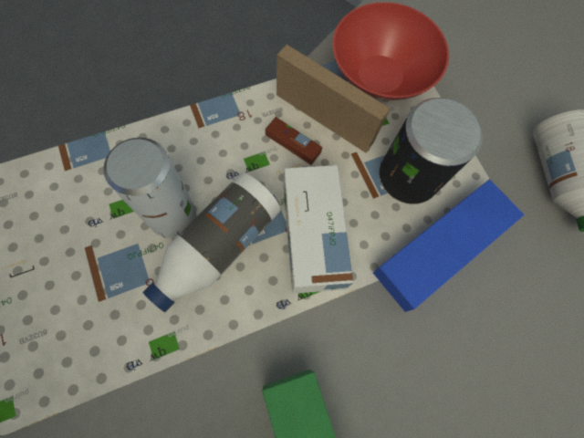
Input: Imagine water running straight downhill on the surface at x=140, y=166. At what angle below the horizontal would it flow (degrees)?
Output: 0°
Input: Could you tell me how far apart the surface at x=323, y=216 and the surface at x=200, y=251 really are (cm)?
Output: 12.9 cm
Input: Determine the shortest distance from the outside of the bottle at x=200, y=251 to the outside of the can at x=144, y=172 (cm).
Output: 0.6 cm
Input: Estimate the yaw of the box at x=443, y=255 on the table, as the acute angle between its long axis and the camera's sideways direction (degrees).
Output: 38°
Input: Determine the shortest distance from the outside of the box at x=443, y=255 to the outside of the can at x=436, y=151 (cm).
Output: 2.4 cm
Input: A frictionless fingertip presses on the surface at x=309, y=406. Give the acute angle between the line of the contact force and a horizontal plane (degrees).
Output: 90°
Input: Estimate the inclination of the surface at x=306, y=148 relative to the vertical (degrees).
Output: 89°
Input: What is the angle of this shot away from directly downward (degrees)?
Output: 19°
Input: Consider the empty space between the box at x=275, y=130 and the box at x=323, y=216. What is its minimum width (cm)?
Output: 2.1 cm
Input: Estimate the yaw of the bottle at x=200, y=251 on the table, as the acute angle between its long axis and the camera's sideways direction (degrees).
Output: 49°
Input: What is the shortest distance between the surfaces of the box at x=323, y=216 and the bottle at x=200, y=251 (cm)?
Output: 0.7 cm
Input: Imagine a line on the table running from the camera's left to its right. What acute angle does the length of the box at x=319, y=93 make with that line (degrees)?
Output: 36°
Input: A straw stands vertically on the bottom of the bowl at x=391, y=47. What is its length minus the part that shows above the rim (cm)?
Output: 4.7 cm
